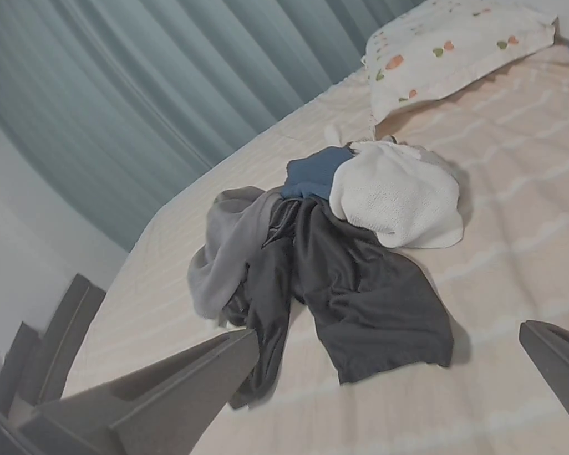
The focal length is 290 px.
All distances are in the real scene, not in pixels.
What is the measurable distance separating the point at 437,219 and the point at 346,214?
4.31 inches

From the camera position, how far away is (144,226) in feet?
8.648

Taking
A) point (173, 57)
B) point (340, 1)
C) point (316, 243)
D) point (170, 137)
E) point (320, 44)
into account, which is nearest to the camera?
point (316, 243)

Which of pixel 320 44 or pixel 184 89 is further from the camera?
pixel 184 89

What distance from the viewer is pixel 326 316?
0.354 m

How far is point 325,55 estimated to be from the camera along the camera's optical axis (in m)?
1.293

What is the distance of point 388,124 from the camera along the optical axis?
52.8 cm

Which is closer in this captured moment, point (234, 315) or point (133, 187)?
point (234, 315)

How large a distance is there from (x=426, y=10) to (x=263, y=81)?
97.6 cm

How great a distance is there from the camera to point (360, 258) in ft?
1.173

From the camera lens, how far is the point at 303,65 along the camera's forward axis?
135.9 centimetres

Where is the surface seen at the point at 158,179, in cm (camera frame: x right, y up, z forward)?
(-96.0, 33.4, 217.6)

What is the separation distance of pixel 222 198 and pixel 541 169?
48.6cm

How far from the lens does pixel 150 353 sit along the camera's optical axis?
0.698 metres

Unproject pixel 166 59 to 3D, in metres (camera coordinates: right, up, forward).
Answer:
(-0.727, 0.903, 1.487)

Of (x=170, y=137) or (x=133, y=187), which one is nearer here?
(x=170, y=137)

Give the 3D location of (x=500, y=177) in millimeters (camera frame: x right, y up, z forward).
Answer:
(263, 58, 282)

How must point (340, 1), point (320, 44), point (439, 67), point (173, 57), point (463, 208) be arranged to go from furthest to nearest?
point (173, 57)
point (320, 44)
point (340, 1)
point (439, 67)
point (463, 208)

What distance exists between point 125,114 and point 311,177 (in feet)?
6.248

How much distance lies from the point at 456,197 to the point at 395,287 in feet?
0.413

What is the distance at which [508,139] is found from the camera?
30.1 centimetres

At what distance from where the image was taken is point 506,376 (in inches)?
6.96

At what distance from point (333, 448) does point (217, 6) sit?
1673 mm
